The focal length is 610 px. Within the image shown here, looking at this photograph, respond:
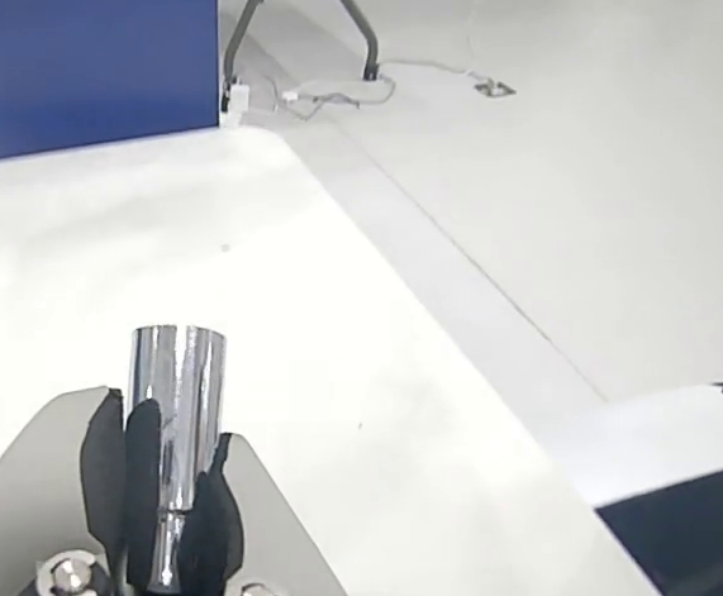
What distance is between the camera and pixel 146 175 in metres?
0.572

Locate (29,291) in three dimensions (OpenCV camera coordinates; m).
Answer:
(-0.233, -0.013, 0.409)

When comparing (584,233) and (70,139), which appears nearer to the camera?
(70,139)

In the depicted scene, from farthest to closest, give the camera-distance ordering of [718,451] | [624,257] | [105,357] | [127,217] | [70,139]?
[624,257], [718,451], [70,139], [127,217], [105,357]

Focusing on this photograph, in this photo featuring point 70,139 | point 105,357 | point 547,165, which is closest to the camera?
point 105,357

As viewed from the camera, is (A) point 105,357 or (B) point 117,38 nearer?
(A) point 105,357

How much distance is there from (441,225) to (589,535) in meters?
1.590

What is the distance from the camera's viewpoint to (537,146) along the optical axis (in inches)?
92.05

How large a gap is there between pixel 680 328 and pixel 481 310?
1.430ft

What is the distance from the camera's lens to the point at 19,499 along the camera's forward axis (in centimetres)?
8.5

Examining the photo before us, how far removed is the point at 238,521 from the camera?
3.91 inches

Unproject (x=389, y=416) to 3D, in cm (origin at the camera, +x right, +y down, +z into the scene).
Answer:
(1.7, 6.5, 35.1)

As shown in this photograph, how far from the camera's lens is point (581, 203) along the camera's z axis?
2.040 m

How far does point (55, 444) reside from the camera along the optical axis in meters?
0.098

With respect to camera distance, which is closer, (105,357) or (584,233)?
(105,357)

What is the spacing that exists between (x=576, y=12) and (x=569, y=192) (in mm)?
2030

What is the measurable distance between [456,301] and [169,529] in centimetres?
149.6

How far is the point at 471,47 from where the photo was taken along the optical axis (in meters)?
3.135

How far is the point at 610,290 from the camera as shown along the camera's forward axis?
1688 mm

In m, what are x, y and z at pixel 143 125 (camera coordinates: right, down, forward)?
(-0.228, -0.188, 0.669)

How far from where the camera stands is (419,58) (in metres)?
2.992

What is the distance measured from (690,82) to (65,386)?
3.120m

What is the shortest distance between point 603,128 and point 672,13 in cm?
171.3
